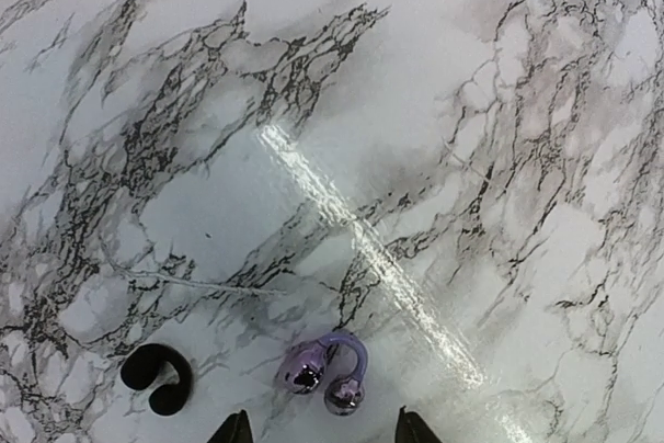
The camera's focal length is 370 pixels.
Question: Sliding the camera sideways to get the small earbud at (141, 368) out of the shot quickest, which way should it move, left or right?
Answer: Right

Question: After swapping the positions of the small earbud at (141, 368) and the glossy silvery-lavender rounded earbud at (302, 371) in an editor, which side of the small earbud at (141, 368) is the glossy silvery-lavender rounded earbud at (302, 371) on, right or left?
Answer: Left

